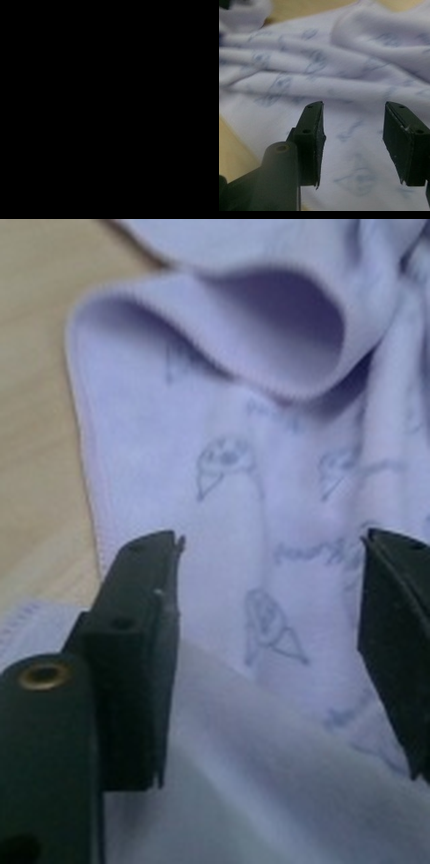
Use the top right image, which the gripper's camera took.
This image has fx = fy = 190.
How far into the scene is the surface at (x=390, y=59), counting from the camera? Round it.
It's roughly 8 inches from the lens.

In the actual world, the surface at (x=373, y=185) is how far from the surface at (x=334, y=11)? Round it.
Estimated: 9 inches.

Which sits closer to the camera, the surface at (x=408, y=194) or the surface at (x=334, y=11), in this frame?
the surface at (x=408, y=194)

